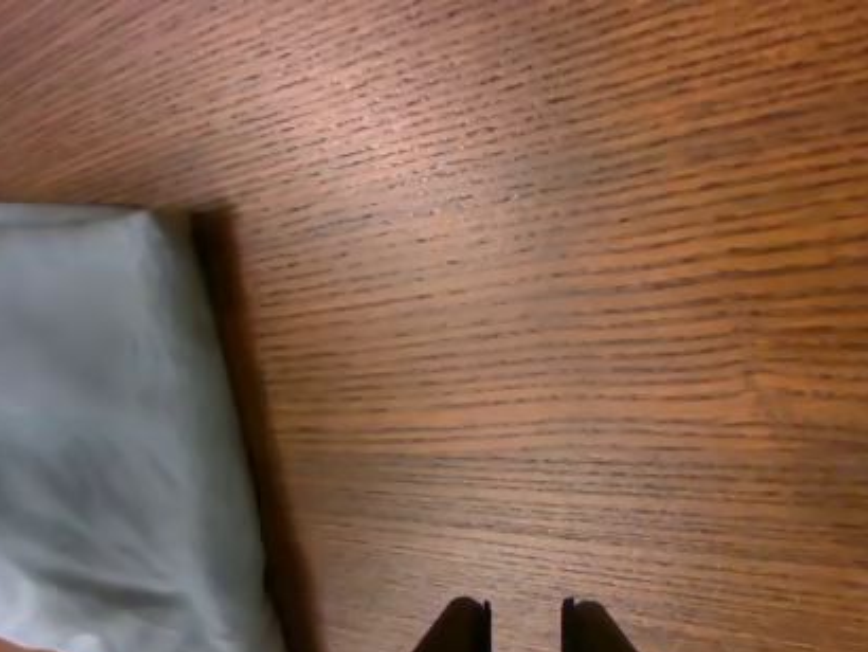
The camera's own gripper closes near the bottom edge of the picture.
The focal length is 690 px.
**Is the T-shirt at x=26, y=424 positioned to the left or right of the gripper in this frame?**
Left.

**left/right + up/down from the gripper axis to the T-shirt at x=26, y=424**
Left: 6.7 inches, down: 1.5 inches.

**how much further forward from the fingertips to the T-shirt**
Around 5.1 inches.

